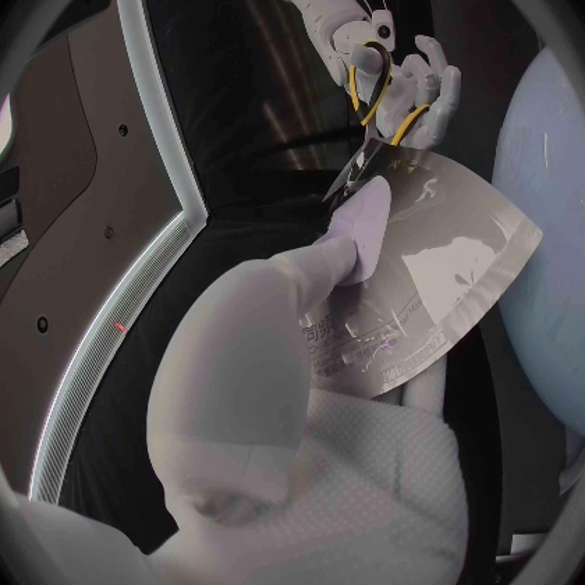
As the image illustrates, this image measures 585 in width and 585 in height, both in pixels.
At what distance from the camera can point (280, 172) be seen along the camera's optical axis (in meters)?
1.237

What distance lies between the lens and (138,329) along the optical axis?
1.005m

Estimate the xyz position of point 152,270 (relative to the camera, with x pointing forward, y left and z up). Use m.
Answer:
(1.150, 1.019, 0.128)

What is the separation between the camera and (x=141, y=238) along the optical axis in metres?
1.065

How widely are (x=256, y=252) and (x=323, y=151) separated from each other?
67.3 cm

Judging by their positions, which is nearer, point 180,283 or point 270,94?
point 270,94

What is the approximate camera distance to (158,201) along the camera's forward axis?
1138mm

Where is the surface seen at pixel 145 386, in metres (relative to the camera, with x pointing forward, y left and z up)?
(0.762, 0.769, -0.392)

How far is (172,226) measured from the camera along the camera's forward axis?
1.272 metres

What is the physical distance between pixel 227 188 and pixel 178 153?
477mm

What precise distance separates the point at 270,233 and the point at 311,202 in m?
0.348

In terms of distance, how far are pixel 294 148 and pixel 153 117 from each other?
41.13 inches

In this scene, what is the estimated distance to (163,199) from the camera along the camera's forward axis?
118.1cm

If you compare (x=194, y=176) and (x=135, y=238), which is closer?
(x=135, y=238)

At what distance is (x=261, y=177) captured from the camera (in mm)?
1298

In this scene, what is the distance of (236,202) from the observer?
150.4cm

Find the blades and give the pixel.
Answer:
[355,174]
